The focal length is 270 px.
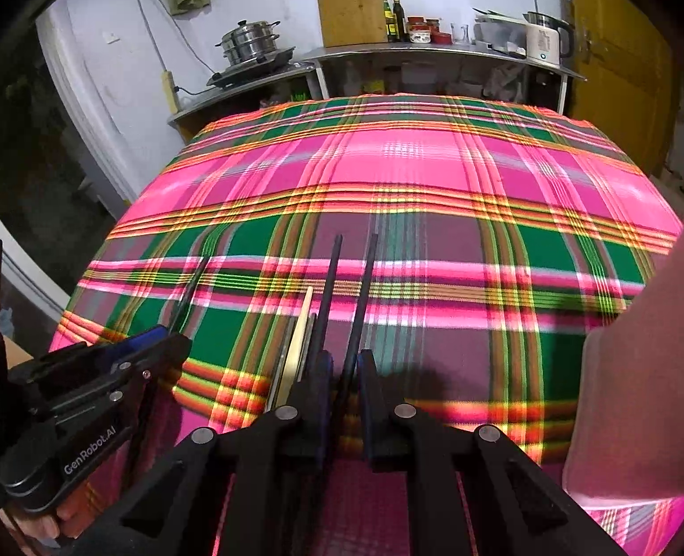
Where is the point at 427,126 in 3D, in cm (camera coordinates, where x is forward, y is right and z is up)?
(25.4, 9.2, 16.5)

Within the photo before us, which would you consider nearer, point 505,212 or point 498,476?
point 498,476

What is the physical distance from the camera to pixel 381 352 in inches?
4.92

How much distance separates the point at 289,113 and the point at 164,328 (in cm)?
36.4

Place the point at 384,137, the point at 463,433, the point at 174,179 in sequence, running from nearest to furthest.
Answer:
the point at 463,433, the point at 384,137, the point at 174,179

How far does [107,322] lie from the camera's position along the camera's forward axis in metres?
0.179

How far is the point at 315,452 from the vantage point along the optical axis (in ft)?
0.209

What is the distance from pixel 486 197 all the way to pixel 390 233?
8.1 cm

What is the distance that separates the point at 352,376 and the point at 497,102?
1.453 ft

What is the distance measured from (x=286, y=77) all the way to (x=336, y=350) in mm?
1080

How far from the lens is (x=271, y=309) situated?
15.3 cm

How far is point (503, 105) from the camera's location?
0.981 feet

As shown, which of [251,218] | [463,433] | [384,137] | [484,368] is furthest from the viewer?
[384,137]

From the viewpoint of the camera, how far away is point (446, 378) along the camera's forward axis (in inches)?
4.36

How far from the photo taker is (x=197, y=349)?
14.7 centimetres

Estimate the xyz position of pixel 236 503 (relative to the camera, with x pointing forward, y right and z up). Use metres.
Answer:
(0.040, -0.023, -0.048)

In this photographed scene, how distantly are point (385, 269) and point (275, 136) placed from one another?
26.8 cm

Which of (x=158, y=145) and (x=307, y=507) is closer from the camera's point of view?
(x=307, y=507)

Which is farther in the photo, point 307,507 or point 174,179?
point 174,179

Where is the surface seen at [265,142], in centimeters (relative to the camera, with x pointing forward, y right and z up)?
(30.7, -9.6, 17.2)

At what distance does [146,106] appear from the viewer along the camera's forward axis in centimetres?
78.2

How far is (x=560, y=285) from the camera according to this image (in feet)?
0.401

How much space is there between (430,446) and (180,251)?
22.8 cm
